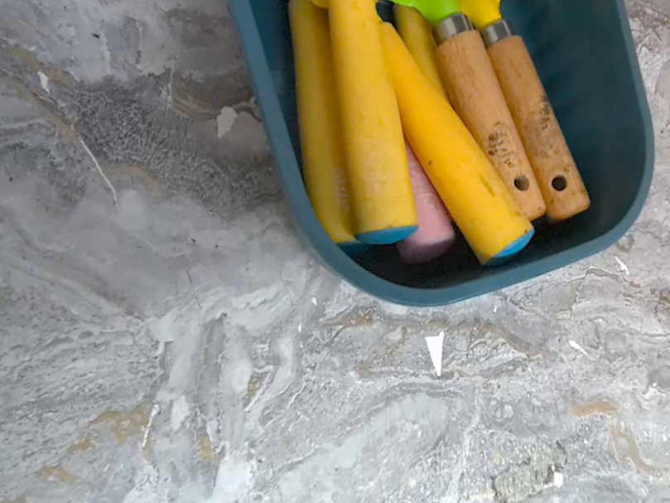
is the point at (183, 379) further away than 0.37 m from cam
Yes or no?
no
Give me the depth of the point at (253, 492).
about 0.234 m
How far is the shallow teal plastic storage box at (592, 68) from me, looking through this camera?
about 0.234 m
